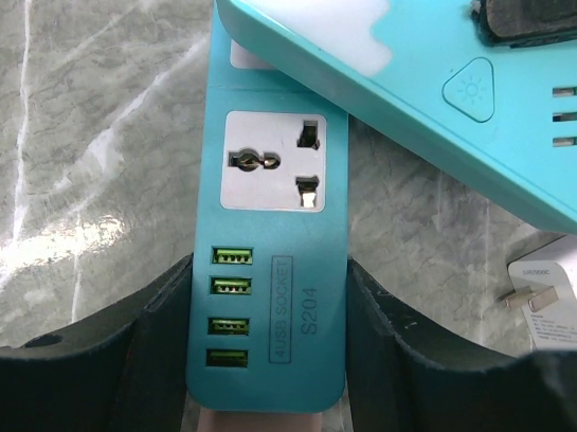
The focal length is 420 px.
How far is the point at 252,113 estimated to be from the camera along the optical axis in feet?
0.444

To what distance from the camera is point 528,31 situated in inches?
3.77

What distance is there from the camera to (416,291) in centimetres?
18.7

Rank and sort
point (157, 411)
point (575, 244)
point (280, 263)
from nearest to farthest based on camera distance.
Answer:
point (157, 411), point (280, 263), point (575, 244)

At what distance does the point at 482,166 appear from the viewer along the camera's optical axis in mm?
106

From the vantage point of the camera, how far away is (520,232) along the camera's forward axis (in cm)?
21.0

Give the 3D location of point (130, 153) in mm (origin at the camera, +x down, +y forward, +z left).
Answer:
(-24, 158, 60)

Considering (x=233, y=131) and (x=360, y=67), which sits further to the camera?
(x=233, y=131)

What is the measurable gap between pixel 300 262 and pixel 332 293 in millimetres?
14

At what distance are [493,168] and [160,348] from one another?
3.67 inches

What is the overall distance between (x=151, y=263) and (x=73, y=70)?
7.9cm

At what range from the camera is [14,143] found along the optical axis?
5.78 inches

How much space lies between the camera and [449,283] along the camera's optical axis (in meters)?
0.193

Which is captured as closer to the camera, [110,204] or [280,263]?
[280,263]

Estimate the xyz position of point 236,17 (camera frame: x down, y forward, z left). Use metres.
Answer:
(-0.048, 0.099, 0.012)

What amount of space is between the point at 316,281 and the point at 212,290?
0.104ft

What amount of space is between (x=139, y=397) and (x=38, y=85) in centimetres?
12.5

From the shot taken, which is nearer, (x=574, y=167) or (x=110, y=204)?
(x=574, y=167)

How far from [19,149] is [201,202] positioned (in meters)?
0.074

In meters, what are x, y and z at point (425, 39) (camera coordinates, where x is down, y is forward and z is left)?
(-0.043, 0.100, -0.033)

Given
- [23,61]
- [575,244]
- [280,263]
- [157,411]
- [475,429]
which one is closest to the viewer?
[475,429]

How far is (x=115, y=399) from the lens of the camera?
0.074 m

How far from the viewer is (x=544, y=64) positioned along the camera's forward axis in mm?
103
